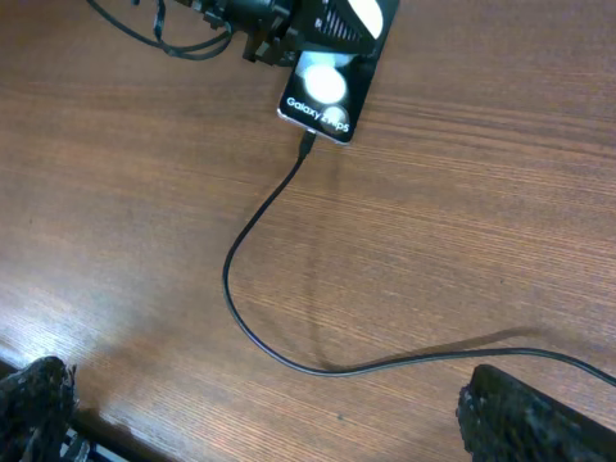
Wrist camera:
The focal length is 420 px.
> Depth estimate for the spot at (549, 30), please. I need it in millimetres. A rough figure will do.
approximately 359 mm
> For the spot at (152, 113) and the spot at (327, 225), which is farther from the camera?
the spot at (152, 113)
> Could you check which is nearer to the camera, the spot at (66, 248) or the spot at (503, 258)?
the spot at (503, 258)
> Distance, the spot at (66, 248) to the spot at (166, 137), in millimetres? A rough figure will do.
approximately 162 mm
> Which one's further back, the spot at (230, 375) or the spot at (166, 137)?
the spot at (166, 137)
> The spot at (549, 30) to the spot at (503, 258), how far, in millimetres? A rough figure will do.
approximately 199 mm
